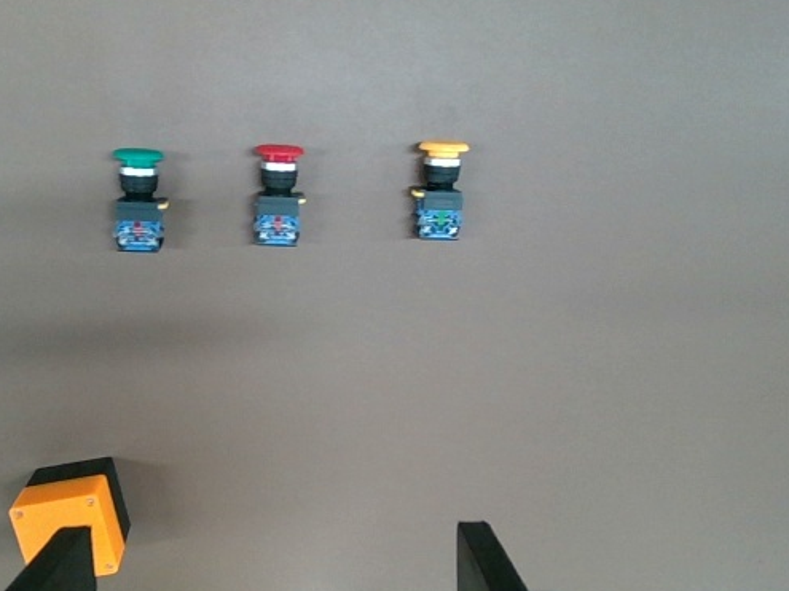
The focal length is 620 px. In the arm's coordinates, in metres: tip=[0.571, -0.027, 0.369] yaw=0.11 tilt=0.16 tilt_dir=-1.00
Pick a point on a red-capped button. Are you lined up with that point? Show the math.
Red-capped button: at (282, 155)
Going straight down, the gripper lands at: (267, 268)
Error right in the picture ≈ 0.014 m
Error up in the picture ≈ 0.093 m
Picture right, in the arm's axes = (cos(yaw), sin(yaw)) = (cos(0.11), sin(0.11)) = (0.994, 0.110)
Picture up, in the arm's axes = (-sin(yaw), cos(yaw)) = (-0.110, 0.994)
Move = error right × picture right + error up × picture up = 0.014 × (0.994, 0.110) + 0.093 × (-0.110, 0.994) = (0.004, 0.094) m
Target = tip + move = (0.571, -0.027) + (0.004, 0.094) = (0.575, 0.067) m
Distance to move = √(0.004² + 0.094²) = 0.094 m
Lined up (within 0.02 m)? 0.094 ≥ 0.02, so no
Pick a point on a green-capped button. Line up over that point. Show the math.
Green-capped button: at (133, 156)
Going straight down, the gripper lands at: (267, 268)
Error right in the picture ≈ -0.097 m
Error up in the picture ≈ 0.093 m
Picture right, in the arm's axes = (cos(yaw), sin(yaw)) = (cos(0.11), sin(0.11)) = (0.994, 0.110)
Picture up, in the arm's axes = (-sin(yaw), cos(yaw)) = (-0.110, 0.994)
Move = error right × picture right + error up × picture up = -0.097 × (0.994, 0.110) + 0.093 × (-0.110, 0.994) = (-0.107, 0.082) m
Target = tip + move = (0.571, -0.027) + (-0.107, 0.082) = (0.464, 0.055) m
Distance to move = √((-0.107)² + 0.082²) = 0.135 m
Lined up before the move (within 0.02 m)? 0.135 ≥ 0.02, so no
